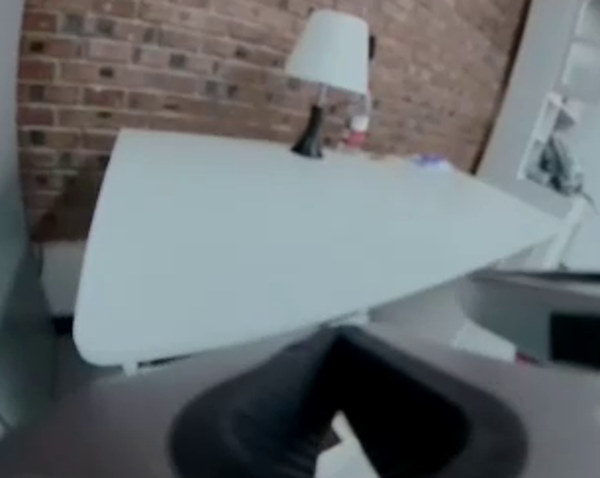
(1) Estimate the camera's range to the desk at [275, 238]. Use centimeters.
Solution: 37.6cm
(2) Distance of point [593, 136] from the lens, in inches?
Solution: 64.1in
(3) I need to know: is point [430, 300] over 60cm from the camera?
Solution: yes
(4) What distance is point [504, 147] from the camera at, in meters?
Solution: 1.362m
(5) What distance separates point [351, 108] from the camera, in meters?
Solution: 0.772m
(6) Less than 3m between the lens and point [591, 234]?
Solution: yes
